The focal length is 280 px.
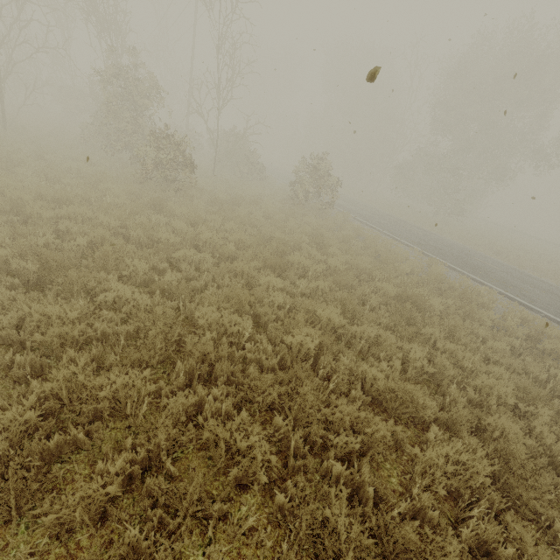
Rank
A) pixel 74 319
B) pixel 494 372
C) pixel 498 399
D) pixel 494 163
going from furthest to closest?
pixel 494 163
pixel 494 372
pixel 498 399
pixel 74 319

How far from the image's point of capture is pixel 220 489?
3.02 meters

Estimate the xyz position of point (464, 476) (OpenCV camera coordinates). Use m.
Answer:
(2.41, 2.57, 3.66)

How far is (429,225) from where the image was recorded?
2422 cm

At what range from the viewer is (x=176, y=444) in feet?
10.4

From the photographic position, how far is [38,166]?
10.2 m

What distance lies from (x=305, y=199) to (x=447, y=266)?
8362 millimetres

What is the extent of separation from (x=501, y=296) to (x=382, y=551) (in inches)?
455

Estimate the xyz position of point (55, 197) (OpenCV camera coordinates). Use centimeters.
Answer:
(-666, -245, 830)

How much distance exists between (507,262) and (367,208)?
10.1m

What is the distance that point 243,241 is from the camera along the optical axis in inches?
338

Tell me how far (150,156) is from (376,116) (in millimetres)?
33050

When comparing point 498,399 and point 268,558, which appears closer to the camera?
point 268,558

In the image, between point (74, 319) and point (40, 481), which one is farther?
point (74, 319)

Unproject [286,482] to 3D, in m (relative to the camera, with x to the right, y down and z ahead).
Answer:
(0.07, 2.23, 3.08)

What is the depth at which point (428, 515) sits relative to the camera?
3.13 m

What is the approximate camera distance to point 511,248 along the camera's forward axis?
23.5 meters

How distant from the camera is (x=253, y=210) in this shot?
13.0 meters

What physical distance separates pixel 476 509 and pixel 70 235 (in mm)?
8572

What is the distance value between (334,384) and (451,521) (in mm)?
2038

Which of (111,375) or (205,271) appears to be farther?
(205,271)

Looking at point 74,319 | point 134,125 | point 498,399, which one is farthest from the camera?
point 134,125
